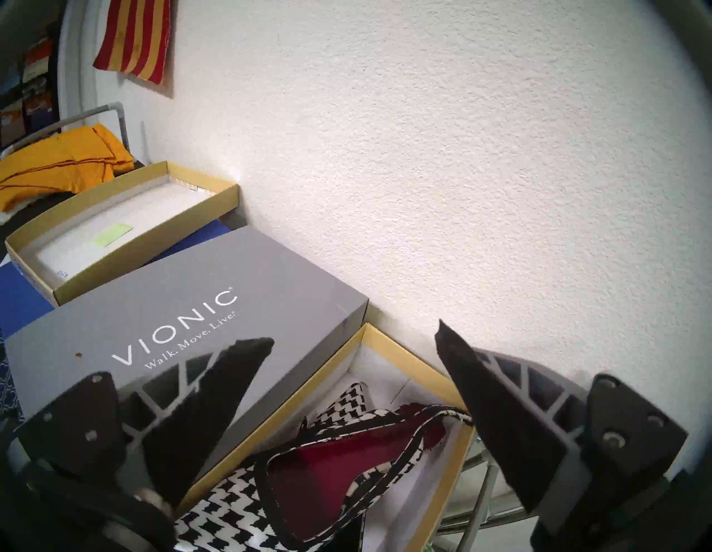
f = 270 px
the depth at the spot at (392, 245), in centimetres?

around 30.0 centimetres

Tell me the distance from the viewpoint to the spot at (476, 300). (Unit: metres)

around 0.273 metres

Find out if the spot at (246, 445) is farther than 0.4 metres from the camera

no

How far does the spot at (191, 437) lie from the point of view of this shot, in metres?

around 0.065 metres

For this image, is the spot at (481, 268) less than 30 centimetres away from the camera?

yes

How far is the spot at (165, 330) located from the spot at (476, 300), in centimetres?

around 28.7 centimetres

